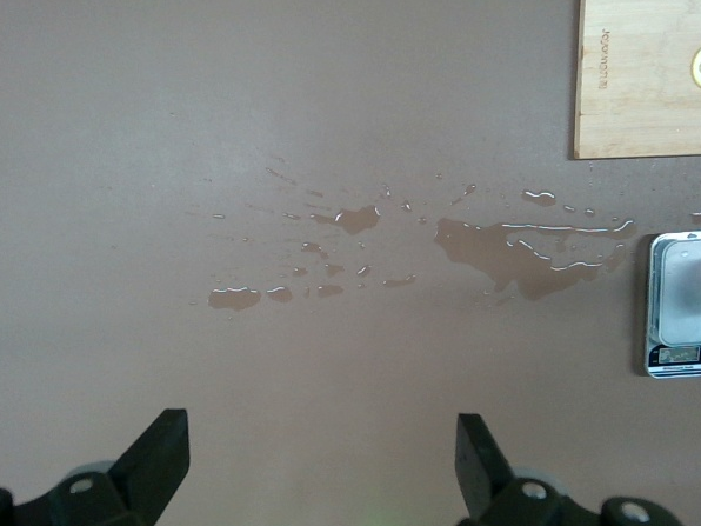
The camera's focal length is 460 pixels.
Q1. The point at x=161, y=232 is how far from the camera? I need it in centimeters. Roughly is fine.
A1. 62 centimeters.

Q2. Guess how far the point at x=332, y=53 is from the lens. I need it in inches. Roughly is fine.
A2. 23 inches.

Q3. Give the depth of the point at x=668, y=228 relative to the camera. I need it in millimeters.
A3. 611 millimeters.

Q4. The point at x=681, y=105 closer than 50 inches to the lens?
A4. Yes.

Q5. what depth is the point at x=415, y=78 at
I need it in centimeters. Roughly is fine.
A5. 58 centimeters.

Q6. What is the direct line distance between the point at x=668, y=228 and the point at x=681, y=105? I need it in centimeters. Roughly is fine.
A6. 16 centimeters.

